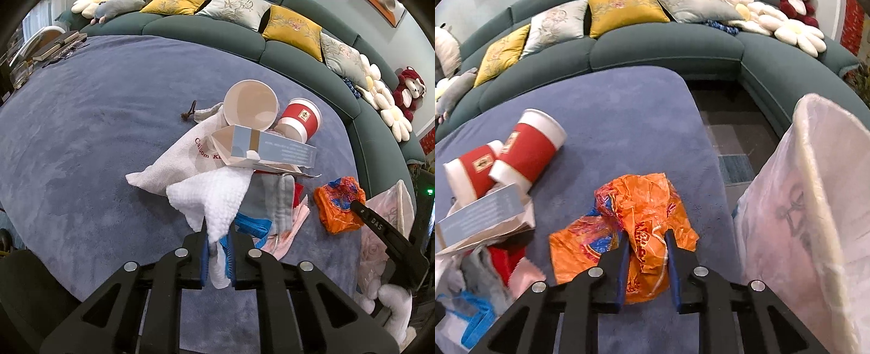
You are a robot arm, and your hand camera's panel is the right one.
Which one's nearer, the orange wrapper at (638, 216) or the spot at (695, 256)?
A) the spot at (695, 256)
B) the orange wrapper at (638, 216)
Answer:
A
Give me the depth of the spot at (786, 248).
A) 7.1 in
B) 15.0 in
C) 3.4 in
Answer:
C
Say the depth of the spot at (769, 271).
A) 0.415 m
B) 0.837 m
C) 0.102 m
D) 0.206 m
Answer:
C
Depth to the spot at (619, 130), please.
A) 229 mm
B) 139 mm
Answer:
A
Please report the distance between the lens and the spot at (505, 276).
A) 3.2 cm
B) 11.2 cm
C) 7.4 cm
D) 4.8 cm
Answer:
B
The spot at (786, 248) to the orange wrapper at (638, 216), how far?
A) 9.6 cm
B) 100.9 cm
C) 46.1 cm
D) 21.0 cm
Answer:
A
